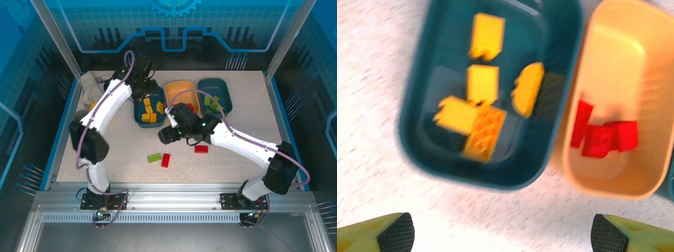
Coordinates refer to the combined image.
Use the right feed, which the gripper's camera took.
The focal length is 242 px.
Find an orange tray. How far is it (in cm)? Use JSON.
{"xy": [647, 46], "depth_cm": 35.8}
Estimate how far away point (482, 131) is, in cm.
28.6
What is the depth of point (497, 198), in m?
0.326
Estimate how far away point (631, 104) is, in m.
0.375
